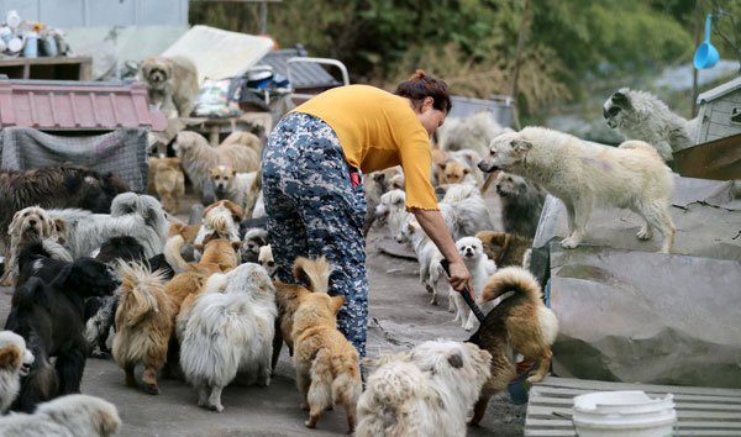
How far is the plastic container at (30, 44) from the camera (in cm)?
1091.8
